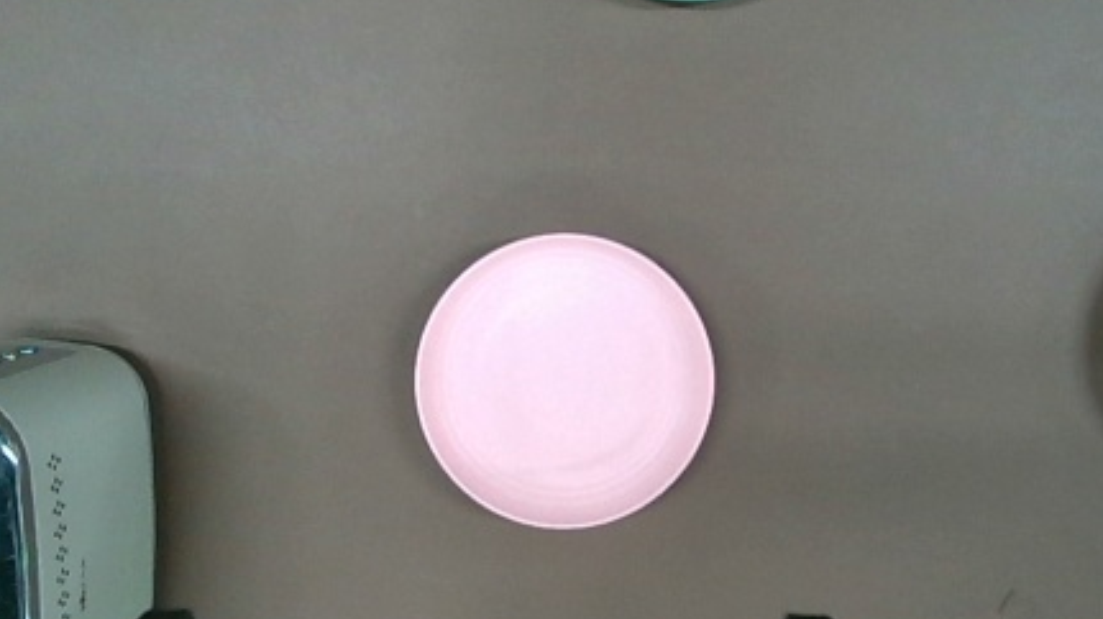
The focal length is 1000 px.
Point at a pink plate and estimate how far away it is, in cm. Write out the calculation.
Position in the image: (561, 354)
Opposite edges: (418, 382), (712, 382)
Apparent size = 712 - 418 = 294 px
Actual size ≈ 19.8 cm
Depth = focal length × actual size / apparent size = 1000 × 19.8 / 294 = 67.3 cm
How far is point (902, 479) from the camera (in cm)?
69.2
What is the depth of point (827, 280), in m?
0.679
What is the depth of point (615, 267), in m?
0.667
